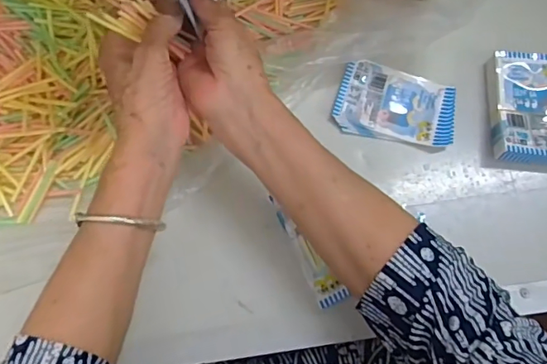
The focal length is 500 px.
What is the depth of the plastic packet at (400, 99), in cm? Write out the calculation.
Endpoints: (336, 95), (454, 116)
Real size: about 11.7 cm
Apparent size = sqrt((454 - 336)^2 + (116 - 95)^2) = 120 px
Distance from the camera = focal length * real size / apparent size = 500 * 11.7 / 120 = 48.8 cm
